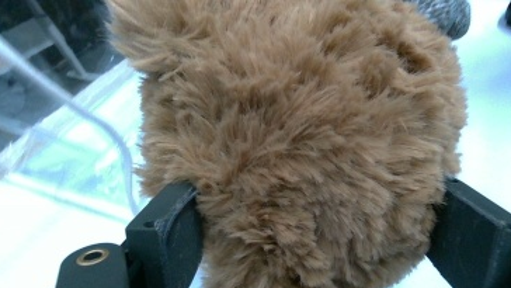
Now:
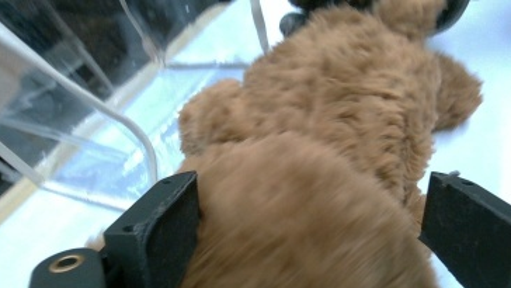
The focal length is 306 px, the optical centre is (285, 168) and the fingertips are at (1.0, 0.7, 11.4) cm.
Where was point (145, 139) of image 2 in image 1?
[119, 139]
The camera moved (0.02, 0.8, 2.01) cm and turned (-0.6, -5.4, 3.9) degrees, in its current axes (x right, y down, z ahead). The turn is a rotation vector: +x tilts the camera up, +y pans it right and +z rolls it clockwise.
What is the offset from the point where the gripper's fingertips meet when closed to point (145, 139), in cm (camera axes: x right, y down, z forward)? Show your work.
In image 1: (119, 139)
Lens distortion: small, but the shift is too small to rely on once the turn is undone
Depth: about 23.8 cm
Right of the camera = (x - centre x) * depth / focal length = (145 - 285) * 23.8 / 306 = -10.9 cm
Down from the camera = (y - centre y) * depth / focal length = (139 - 168) * 23.8 / 306 = -2.3 cm
Offset = (right, down, depth) - fingertips = (-10.9, -2.3, 23.8) - (1.0, 0.7, 11.4) = (-11.9, -3.0, 12.4) cm
Would the fingertips close on that exact spot? no
